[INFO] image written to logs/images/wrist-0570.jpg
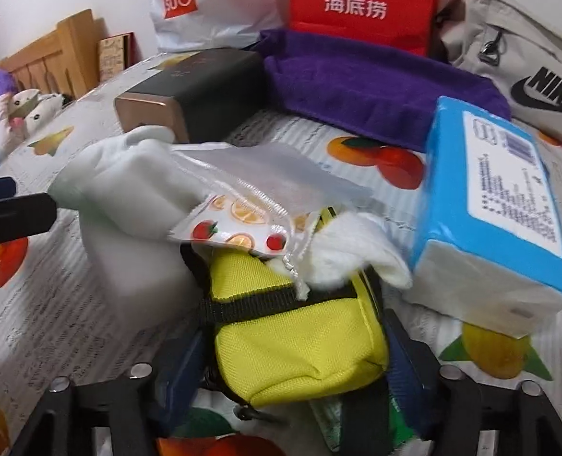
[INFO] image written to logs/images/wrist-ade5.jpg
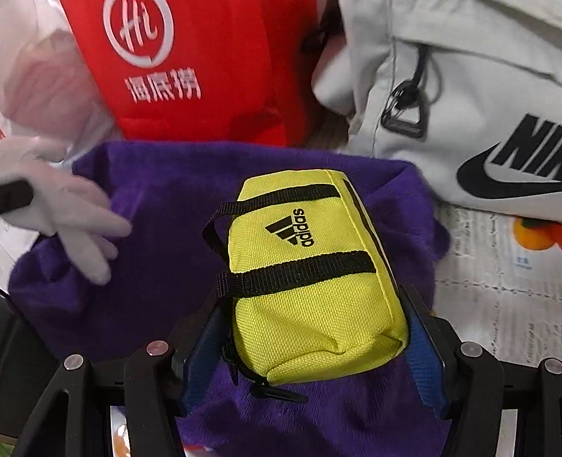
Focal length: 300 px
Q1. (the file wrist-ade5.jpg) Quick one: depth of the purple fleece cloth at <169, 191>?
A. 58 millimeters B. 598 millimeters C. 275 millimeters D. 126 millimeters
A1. C.

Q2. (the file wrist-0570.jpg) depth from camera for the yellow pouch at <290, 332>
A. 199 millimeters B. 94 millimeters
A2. B.

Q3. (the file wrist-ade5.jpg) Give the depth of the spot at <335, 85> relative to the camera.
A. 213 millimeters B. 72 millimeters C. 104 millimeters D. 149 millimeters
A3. A.

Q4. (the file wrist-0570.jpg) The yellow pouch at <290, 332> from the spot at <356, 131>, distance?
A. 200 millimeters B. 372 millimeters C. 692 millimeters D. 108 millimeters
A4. A.

